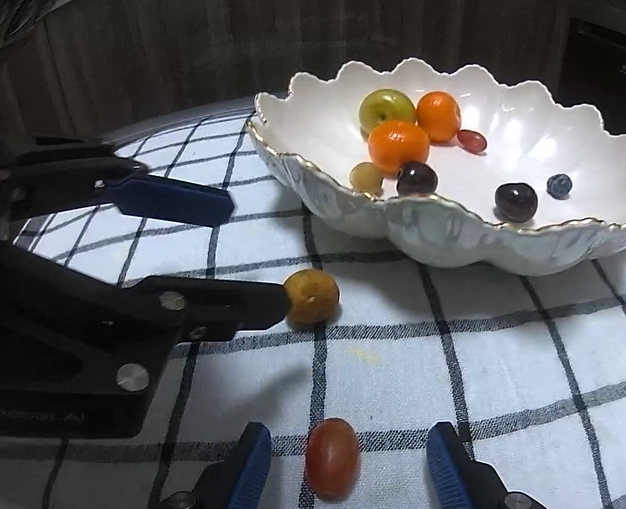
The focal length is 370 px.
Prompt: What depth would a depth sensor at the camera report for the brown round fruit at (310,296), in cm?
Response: 16.1 cm.

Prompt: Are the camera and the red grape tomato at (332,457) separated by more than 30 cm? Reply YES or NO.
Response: NO.

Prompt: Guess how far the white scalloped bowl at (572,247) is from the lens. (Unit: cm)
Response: 12.4 cm.

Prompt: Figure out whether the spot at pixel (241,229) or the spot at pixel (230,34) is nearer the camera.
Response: The spot at pixel (241,229).

